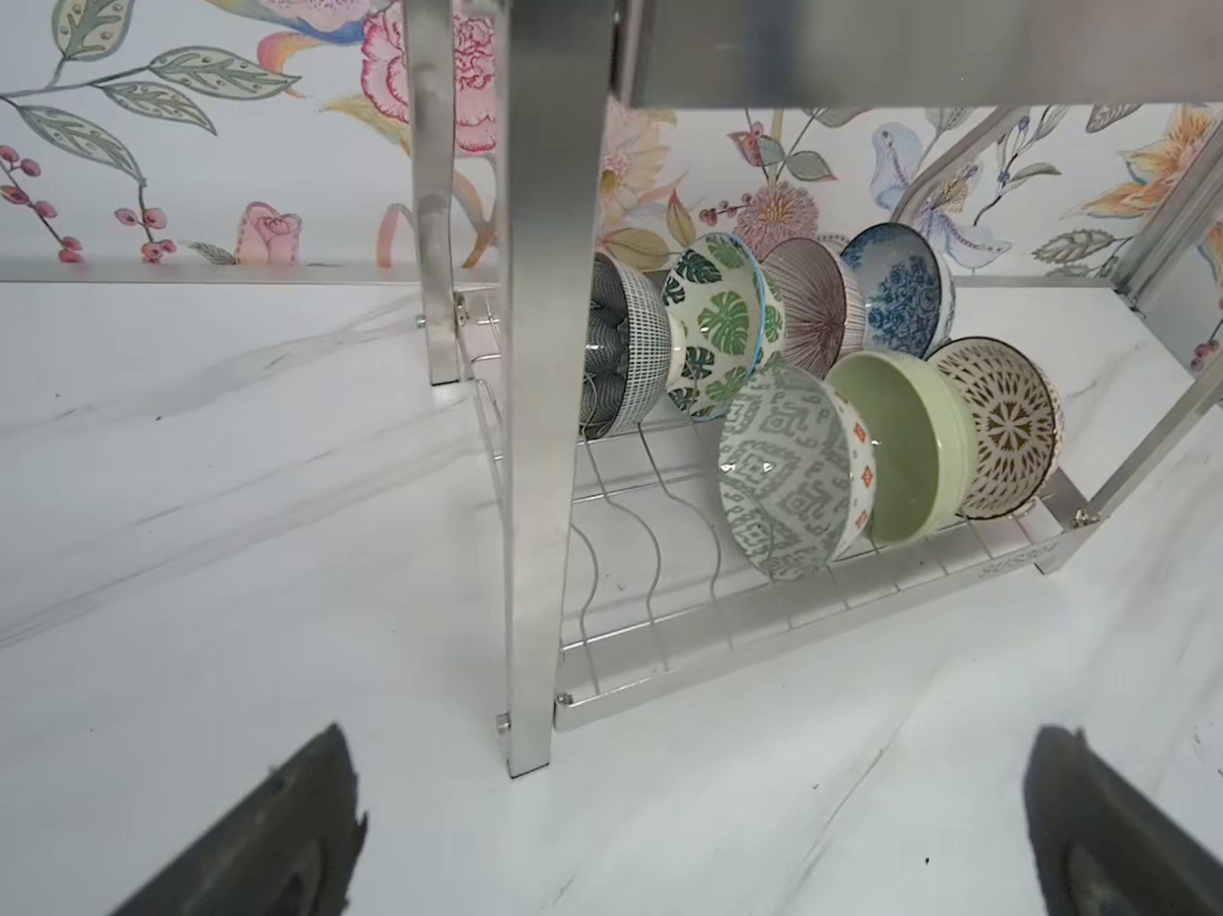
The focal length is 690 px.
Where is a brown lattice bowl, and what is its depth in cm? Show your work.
Position in the image: (1000, 422)
Endpoints: (985, 336), (1017, 510)
Size in pixels = √((1017 − 985)² + (510 − 336)²) = 177 px
True size ≈ 10.8 cm
Depth = focal length × true size / size in pixels = 690 × 10.8 / 177 = 42.1 cm
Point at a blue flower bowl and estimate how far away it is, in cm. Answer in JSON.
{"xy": [898, 290], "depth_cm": 55.9}
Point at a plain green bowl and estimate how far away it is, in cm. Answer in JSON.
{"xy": [898, 458], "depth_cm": 40.8}
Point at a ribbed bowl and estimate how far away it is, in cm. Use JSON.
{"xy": [812, 305], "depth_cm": 51.1}
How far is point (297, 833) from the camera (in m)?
0.081
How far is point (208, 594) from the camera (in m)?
0.381
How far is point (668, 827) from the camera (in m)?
0.348
